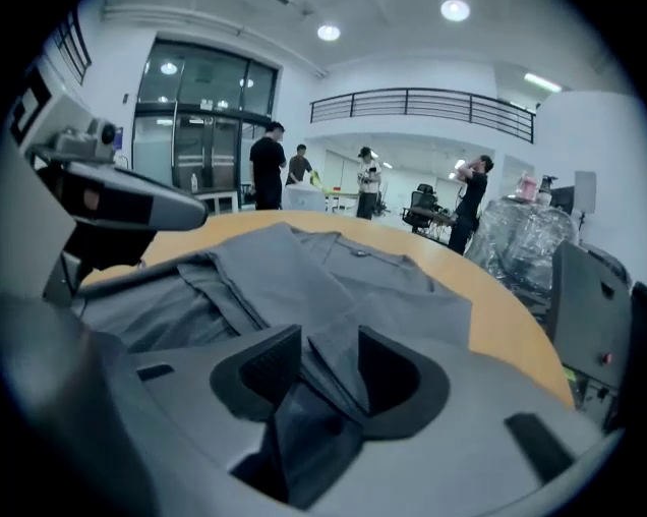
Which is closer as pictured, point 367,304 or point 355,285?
point 367,304

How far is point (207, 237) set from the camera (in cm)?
32.9

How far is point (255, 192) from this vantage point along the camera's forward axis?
177.4 cm

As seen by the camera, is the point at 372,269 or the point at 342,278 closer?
the point at 342,278

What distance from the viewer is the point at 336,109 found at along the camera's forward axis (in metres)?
3.434

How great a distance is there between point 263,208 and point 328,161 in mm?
5000

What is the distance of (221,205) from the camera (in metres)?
3.664

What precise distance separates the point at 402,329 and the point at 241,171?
4.960 metres

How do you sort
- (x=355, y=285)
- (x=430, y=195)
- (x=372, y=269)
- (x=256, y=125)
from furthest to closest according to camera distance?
(x=256, y=125) > (x=430, y=195) > (x=372, y=269) > (x=355, y=285)

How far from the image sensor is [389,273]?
0.890 ft

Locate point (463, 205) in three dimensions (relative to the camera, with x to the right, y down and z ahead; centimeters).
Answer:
(156.7, -58.8, 130.0)

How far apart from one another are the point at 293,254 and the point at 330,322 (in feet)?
0.439

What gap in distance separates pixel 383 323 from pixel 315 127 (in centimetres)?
569.0

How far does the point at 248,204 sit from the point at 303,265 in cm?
497.5

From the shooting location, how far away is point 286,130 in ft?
12.194

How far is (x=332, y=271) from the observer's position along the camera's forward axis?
26.1 centimetres

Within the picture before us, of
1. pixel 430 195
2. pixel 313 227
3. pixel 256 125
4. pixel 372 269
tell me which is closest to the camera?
pixel 372 269

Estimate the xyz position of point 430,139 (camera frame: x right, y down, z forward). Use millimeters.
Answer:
(2465, -2715, 2525)

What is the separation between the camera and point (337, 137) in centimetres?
401.2

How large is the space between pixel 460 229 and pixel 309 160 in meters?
5.166

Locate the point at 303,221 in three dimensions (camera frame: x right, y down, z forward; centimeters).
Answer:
(-7.1, -13.3, 53.7)

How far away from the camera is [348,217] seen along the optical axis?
26.18 inches

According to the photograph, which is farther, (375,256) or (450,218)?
(450,218)
